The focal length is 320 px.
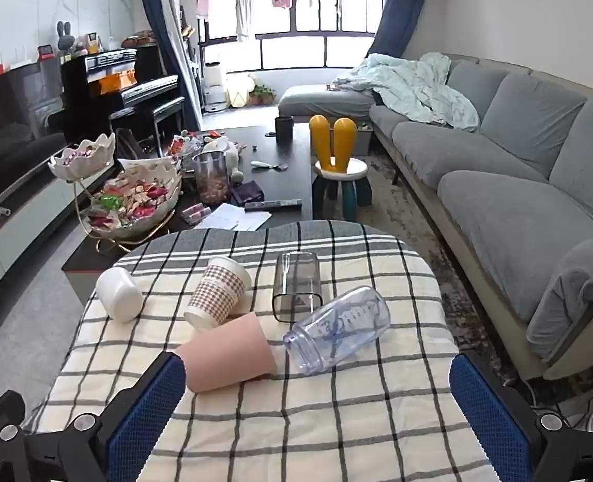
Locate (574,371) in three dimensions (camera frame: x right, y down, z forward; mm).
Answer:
(684, 310, 512)

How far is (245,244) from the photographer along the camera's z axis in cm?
59.8

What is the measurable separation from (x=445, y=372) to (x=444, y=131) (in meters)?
1.537

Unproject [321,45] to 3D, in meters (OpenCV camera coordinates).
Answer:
(0.331, -2.961, 4.147)

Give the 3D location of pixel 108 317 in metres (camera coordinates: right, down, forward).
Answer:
(-0.315, 0.121, 0.452)

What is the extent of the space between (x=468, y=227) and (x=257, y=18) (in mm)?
4519

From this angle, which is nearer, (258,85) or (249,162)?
(249,162)

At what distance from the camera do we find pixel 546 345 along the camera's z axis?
1.716 ft

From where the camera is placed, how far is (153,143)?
263.0 cm

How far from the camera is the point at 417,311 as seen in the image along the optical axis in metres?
0.440

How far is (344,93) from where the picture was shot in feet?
8.065

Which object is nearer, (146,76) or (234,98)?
(146,76)

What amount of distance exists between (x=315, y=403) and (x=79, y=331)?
0.399 m

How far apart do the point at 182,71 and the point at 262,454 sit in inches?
141.18

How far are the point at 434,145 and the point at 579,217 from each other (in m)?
0.733

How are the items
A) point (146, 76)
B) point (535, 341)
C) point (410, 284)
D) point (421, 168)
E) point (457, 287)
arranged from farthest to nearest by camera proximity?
1. point (146, 76)
2. point (421, 168)
3. point (457, 287)
4. point (535, 341)
5. point (410, 284)

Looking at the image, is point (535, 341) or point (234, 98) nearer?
point (535, 341)

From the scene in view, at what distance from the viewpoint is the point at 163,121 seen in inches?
114.08

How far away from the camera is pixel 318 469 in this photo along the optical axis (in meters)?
0.266

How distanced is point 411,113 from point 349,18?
3.283 metres

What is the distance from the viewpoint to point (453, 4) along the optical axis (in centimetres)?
226.9

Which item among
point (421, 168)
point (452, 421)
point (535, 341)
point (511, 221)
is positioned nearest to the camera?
point (452, 421)

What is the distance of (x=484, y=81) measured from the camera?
173.9 centimetres
